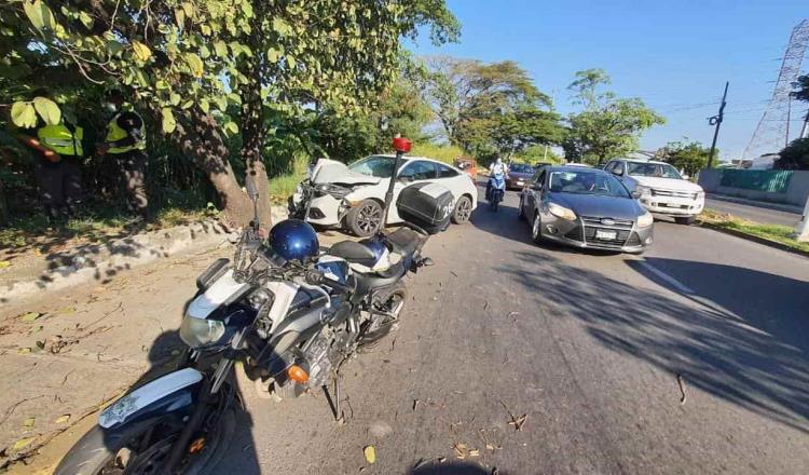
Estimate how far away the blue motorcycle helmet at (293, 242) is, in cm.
231.4
